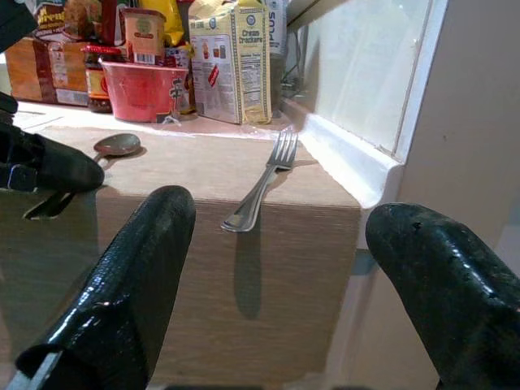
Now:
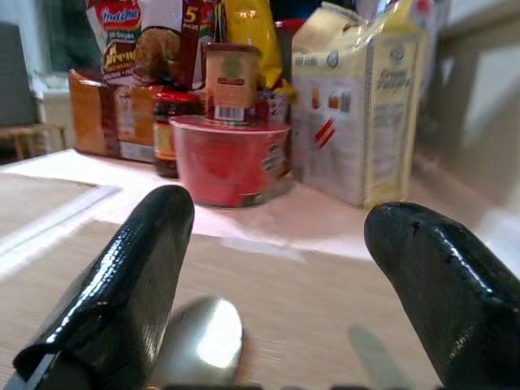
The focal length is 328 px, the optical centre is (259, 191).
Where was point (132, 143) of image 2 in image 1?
[66, 90]
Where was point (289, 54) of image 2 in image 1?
[187, 21]
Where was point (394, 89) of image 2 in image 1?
[252, 44]
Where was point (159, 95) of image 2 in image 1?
[88, 47]
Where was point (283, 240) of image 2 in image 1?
[183, 133]
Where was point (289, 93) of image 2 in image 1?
[189, 50]
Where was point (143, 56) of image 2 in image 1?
[71, 17]
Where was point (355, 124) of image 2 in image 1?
[229, 67]
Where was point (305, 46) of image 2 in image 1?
[197, 15]
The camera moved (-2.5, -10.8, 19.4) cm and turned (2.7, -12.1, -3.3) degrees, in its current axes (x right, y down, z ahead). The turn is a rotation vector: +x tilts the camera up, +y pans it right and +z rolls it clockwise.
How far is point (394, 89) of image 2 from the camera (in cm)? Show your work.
Match in image 1: (252, 44)
Lens distortion: small
Corrected for the turn = (252, 44) rotated by (-2.7, 12.1, 3.3) degrees = (330, 61)
Parallax in x = 330 - 394 = -64 px
Pixels from centre = 330 - 259 = 71 px
Depth = (focal length × move right - pixels from centre × move ahead) / parallax = (328 × (-2.5) - 71 × 19.4) / (-64) = (-820 - 1377.4) / (-64) = -2197.4 / (-64) = 34.3 cm
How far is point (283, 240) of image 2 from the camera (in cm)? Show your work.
Match in image 1: (183, 133)
Lens distortion: small
Corrected for the turn = (183, 133) rotated by (-2.7, 12.1, 3.3) degrees = (257, 148)
Parallax in y = 148 - 240 = -92 px
Pixels from centre = 148 - 191 = -43 px
Depth = (focal length × move down - pixels from centre × move ahead) / parallax = (328 × (-10.8) - (-43) × 19.4) / (-92) = (-3542.4 - (-834.2)) / (-92) = -2708.2 / (-92) = 29.4 cm
